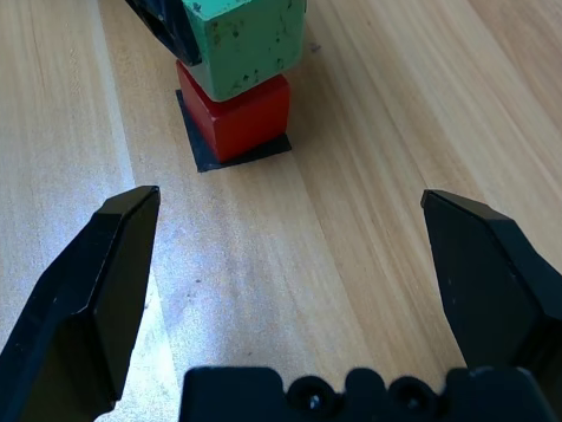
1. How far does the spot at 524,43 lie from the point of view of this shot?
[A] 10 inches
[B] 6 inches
[A]
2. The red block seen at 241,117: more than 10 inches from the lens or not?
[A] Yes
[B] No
[B]
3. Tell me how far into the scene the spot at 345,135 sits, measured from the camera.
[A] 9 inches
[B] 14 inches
[A]
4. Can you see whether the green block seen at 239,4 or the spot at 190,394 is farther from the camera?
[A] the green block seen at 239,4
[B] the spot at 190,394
[A]
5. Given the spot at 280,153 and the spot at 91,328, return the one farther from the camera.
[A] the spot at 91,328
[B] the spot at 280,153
[B]
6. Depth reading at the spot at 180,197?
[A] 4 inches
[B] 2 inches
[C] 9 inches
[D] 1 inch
[C]
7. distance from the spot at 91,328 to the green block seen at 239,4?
5 inches
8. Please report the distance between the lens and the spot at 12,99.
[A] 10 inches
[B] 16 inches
[A]
